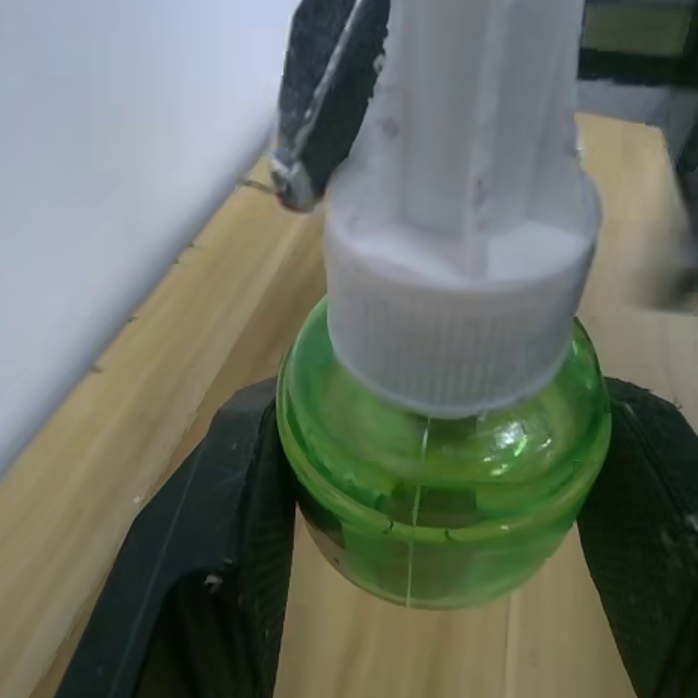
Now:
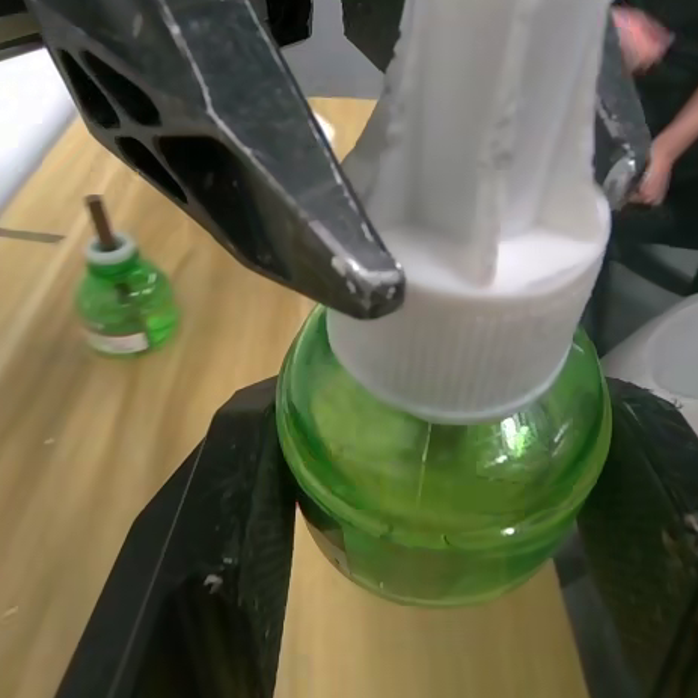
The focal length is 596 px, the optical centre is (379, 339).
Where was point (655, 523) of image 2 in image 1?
on the gripper
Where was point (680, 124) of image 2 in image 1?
out of view
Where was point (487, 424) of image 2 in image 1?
moved
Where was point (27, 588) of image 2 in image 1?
hidden
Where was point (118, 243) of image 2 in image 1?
hidden
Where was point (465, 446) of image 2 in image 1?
moved
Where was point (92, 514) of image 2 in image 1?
hidden
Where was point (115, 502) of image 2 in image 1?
hidden
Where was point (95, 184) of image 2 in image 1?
hidden
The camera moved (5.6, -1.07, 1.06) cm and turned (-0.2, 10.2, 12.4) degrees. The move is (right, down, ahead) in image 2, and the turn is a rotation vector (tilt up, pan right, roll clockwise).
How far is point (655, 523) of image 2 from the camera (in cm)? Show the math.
Match in image 1: it moves with the camera, so can't triangulate
Depth by eye ≈ 6.3 cm
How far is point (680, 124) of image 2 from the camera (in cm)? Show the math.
Match in image 1: out of view, so can't triangulate
Depth by eye ≈ 87.5 cm
